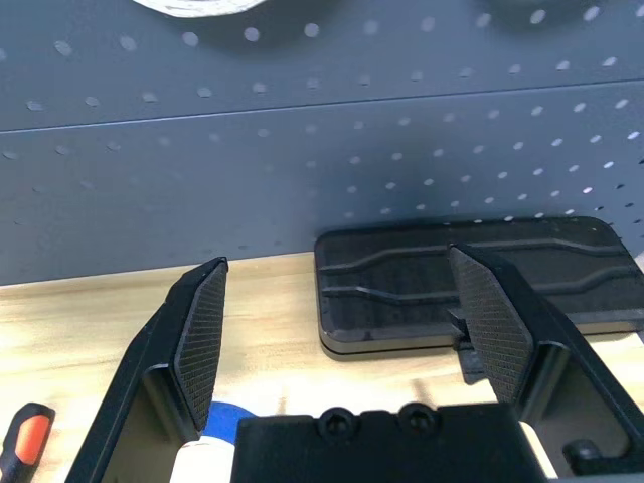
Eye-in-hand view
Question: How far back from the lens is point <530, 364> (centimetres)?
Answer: around 8.1cm

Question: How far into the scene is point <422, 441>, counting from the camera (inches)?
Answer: around 2.4in

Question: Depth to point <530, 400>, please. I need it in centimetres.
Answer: around 8.4cm

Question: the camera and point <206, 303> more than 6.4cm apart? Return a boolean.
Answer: true

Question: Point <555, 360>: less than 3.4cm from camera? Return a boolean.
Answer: false

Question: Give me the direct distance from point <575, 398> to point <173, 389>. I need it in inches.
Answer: around 3.2in

